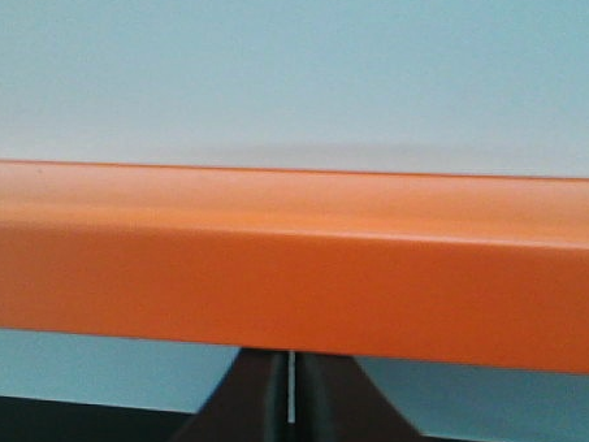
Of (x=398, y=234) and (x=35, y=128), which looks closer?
(x=398, y=234)

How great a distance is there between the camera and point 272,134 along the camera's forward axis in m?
0.112

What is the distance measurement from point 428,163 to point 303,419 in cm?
4.7

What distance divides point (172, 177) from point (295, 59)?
0.029 meters

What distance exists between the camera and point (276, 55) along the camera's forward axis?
105 millimetres

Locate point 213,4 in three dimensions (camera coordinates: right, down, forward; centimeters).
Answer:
(-1.3, -3.5, 10.2)

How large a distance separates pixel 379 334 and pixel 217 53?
53 millimetres

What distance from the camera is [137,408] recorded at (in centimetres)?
17.1

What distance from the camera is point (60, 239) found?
0.097 metres

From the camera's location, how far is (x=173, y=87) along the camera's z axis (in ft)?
0.364

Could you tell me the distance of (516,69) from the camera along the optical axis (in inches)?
3.91

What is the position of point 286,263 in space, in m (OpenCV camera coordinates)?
(-0.001, 0.006, 0.093)

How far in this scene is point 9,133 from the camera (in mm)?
119

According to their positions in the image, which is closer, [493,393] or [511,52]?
[511,52]

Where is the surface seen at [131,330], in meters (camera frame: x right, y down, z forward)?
(-0.025, 0.017, 0.101)

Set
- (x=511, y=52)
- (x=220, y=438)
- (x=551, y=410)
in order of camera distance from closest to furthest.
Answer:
(x=220, y=438), (x=511, y=52), (x=551, y=410)

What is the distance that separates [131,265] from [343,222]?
3.3 cm

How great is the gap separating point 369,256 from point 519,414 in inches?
2.73

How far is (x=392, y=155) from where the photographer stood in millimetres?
110

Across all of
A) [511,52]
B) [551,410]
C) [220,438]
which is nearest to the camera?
[220,438]

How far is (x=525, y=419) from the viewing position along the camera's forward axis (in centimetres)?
13.8

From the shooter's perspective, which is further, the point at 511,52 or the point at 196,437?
the point at 511,52
